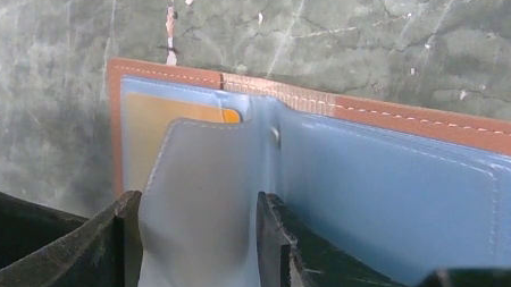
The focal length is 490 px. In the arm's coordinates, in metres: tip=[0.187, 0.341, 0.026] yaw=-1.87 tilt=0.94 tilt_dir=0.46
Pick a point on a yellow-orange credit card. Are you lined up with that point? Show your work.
Yellow-orange credit card: at (149, 111)
Going straight down, the gripper lands at: (201, 205)
Error right in the image ≈ -0.036 m
Error up in the image ≈ 0.022 m
Image right, in the arm's axes = (cos(yaw), sin(yaw)) = (cos(-1.87), sin(-1.87)) = (-0.295, -0.956)
Image up, in the arm's axes = (-sin(yaw), cos(yaw)) = (0.956, -0.295)
Move = error right × image right + error up × image up = -0.036 × (-0.295, -0.956) + 0.022 × (0.956, -0.295) = (0.032, 0.028) m
Goal = tip + move = (0.187, 0.341) + (0.032, 0.028) = (0.219, 0.369) m
Distance to move = √(0.032² + 0.028²) = 0.043 m
Lined up (within 0.02 m)? 0.043 ≥ 0.02, so no
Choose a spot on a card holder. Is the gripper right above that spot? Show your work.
Card holder: at (417, 200)
Going straight down, the gripper lands at: (201, 205)
Error right in the image ≈ 0.059 m
Error up in the image ≈ 0.013 m
Image right, in the arm's axes = (cos(yaw), sin(yaw)) = (cos(-1.87), sin(-1.87)) = (-0.295, -0.956)
Image up, in the arm's axes = (-sin(yaw), cos(yaw)) = (0.956, -0.295)
Move = error right × image right + error up × image up = 0.059 × (-0.295, -0.956) + 0.013 × (0.956, -0.295) = (-0.005, -0.060) m
Goal = tip + move = (0.187, 0.341) + (-0.005, -0.060) = (0.182, 0.281) m
Distance to move = √((-0.005)² + (-0.060)²) = 0.060 m
Lined up (within 0.02 m)? 0.060 ≥ 0.02, so no
